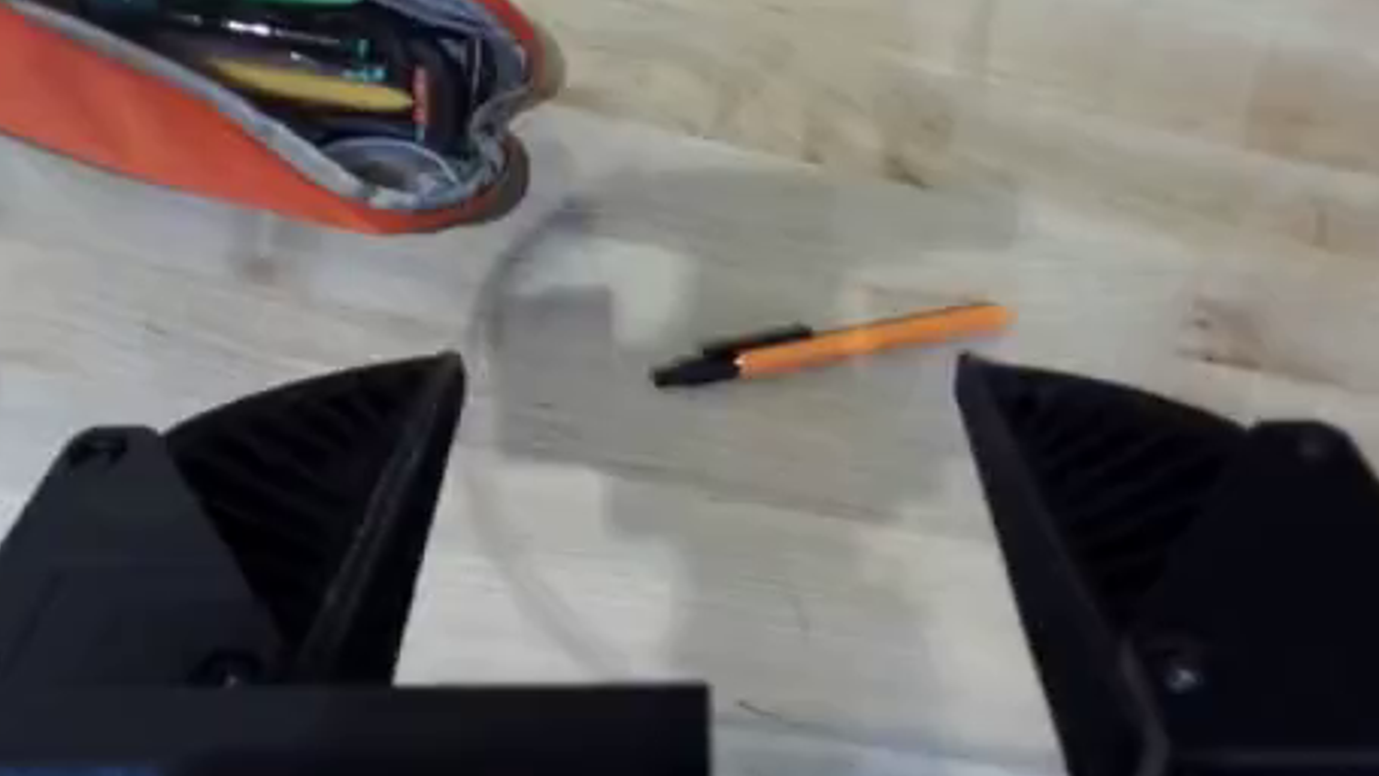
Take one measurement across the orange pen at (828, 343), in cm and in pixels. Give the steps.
Physical size ~ 14.5 cm
Opposite edges: (654, 373), (1010, 313)
Apparent size = sqrt((1010 - 654)**2 + (373 - 313)**2) = 361 px
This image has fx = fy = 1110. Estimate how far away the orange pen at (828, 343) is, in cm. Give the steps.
Distance from the camera = focal length * physical size / apparent size = 1110 * 14.5 / 361 = 44.6 cm
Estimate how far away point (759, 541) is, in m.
0.440
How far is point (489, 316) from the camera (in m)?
0.427
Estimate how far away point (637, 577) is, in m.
0.436
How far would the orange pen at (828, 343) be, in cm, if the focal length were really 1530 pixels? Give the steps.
Distance from the camera = focal length * physical size / apparent size = 1530 * 14.5 / 361 = 61.5 cm
